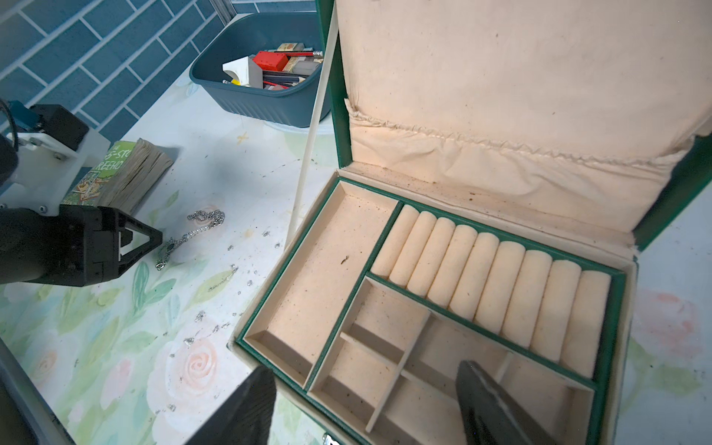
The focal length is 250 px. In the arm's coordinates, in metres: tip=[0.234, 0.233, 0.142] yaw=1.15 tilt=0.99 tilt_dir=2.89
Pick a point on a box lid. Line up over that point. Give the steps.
Box lid: pixel (540, 105)
Spot straight below the gripper: (389, 376)
Error right in the image ≈ 0.111 m
Error up in the image ≈ 0.143 m
Image right, in the arm's axes = (cos(yaw), sin(yaw)) = (cos(1.15), sin(1.15)) = (0.408, 0.913)
Image up, in the arm's axes = (-sin(yaw), cos(yaw)) = (-0.913, 0.408)
Move = error right · image right + error up · image up = 0.111 · (0.408, 0.913) + 0.143 · (-0.913, 0.408) = (-0.085, 0.160) m
Target = tip + move = (0.234, 0.233) + (-0.085, 0.160) = (0.149, 0.393) m
Length of the move = √((-0.085)² + 0.160²) = 0.181 m
Lined up to begin with (within 0.02 m)? 0.181 ≥ 0.02, so no
